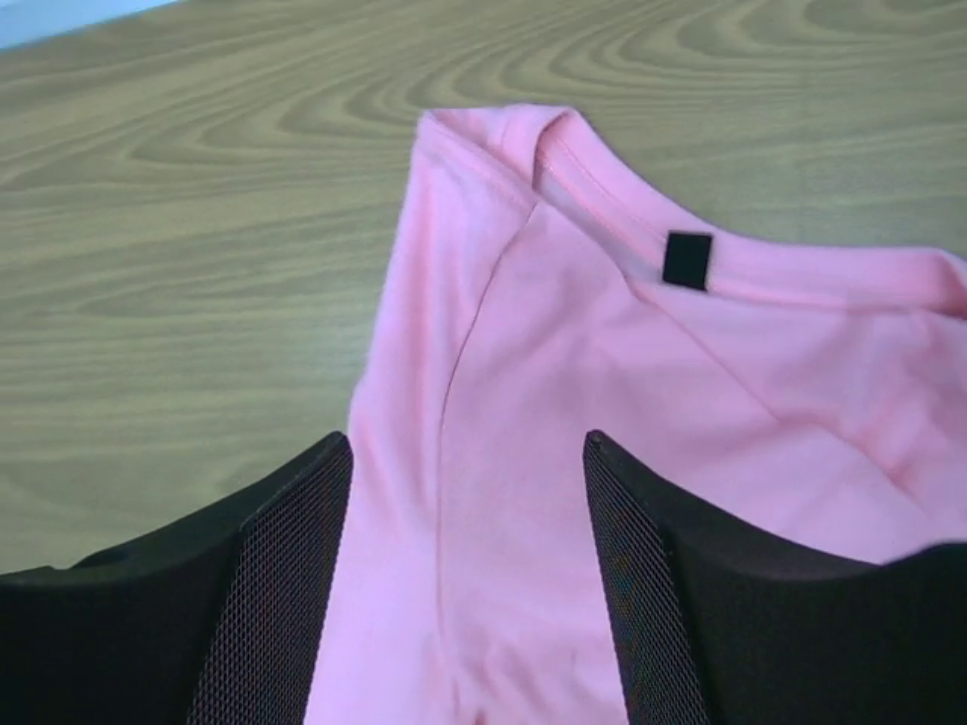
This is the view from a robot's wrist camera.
(1) Suppose the pink cloth at pixel x=793, y=391 gets nudged to the right in the picture; would it end up more centred?
Solution: No.
(2) Of right or left, which half of the picture contains the small black tag at pixel x=686, y=249?
Solution: Right.
